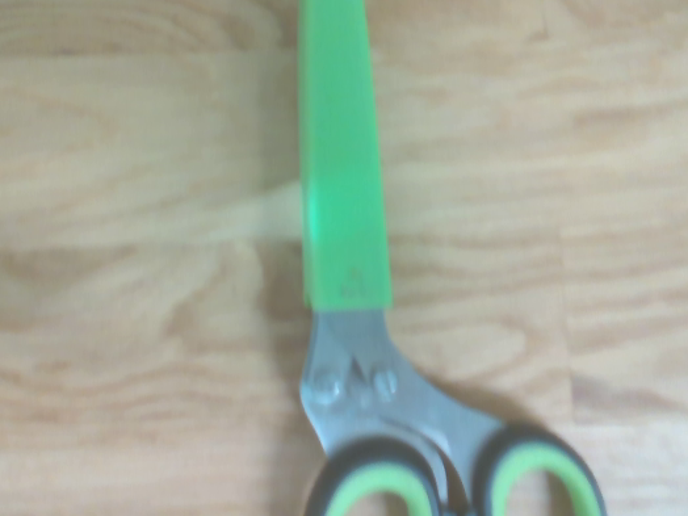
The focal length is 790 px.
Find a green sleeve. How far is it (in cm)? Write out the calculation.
Pixel: (345, 173)
Edges: (299, 99), (375, 96)
Span in the image = sqrt((375 - 299)^2 + (99 - 96)^2) = 76 px
Physical span: about 1.8 cm
Distance from the camera = focal length * physical span / span in the image = 790 * 1.8 / 76 = 18.7 cm
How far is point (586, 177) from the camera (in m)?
0.21
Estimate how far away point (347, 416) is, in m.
0.19
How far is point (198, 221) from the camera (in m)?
0.21
